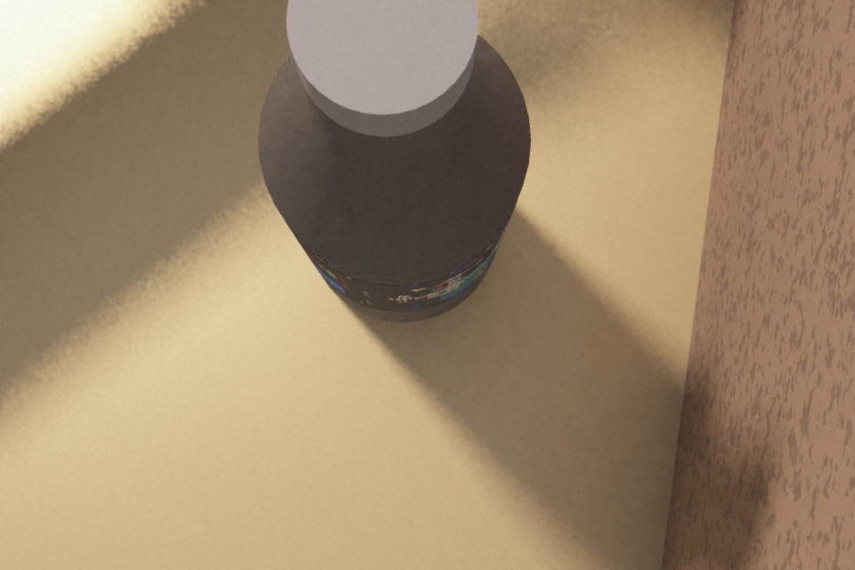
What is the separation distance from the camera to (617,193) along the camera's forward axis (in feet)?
1.50

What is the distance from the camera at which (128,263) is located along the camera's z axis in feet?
1.49

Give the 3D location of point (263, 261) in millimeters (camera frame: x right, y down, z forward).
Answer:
(-51, -7, 455)

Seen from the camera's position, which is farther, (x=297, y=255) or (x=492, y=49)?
(x=297, y=255)

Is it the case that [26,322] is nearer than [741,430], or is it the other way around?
[741,430]

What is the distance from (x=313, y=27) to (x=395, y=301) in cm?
16.0

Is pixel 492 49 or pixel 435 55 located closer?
pixel 435 55

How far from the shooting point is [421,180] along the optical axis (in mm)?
281

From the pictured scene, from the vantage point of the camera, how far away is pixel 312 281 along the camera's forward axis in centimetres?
45.5

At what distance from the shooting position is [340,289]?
0.40m

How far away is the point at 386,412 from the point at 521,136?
0.523 feet

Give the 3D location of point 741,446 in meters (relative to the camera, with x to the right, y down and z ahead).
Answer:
(0.078, 0.040, 0.359)

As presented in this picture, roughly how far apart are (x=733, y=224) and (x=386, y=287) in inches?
4.67

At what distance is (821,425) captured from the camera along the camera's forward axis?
0.949 feet

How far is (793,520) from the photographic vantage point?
0.30 m

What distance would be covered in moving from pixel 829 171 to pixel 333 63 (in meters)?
0.13

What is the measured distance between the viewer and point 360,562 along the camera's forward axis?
446 mm

